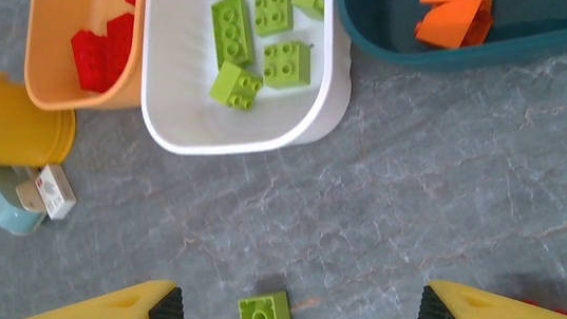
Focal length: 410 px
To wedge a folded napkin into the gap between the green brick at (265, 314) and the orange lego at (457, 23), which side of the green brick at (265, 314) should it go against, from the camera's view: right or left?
right
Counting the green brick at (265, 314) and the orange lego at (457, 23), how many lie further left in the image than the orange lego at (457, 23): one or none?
one
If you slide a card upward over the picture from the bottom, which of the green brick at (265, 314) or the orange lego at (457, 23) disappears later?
the orange lego
